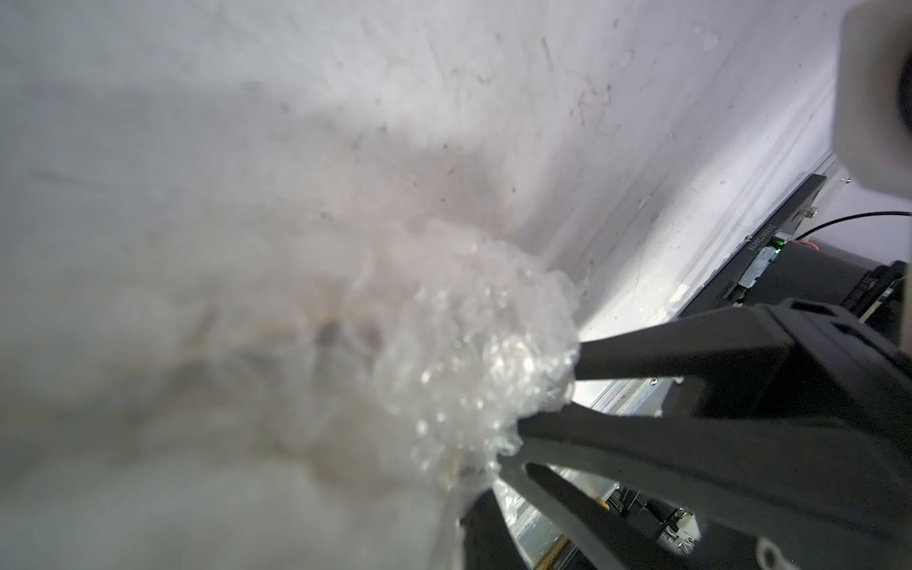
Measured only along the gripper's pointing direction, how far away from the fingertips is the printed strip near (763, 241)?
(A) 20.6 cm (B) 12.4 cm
(A)
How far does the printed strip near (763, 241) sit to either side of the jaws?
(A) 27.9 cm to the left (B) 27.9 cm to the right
(B)
